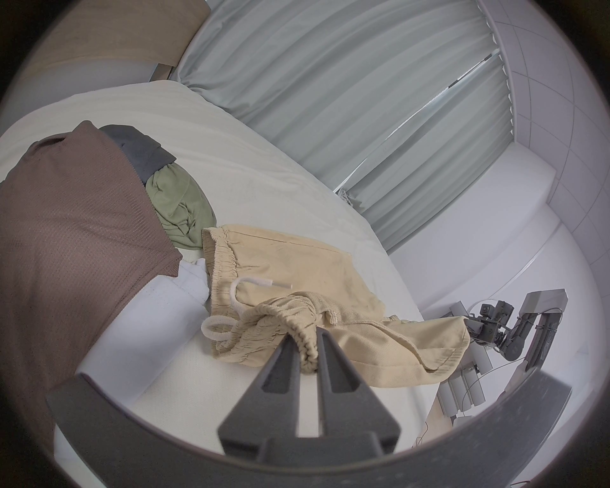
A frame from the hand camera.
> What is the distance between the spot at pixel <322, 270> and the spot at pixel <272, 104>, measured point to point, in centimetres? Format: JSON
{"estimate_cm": 105.0}
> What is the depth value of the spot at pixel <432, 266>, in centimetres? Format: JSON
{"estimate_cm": 172.7}
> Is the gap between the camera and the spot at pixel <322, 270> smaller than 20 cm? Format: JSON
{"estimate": false}
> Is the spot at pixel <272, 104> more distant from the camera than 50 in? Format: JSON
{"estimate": false}
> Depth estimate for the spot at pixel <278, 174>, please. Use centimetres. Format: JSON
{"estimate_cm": 61.6}
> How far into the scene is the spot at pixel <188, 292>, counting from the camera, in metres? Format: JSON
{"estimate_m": 0.145}
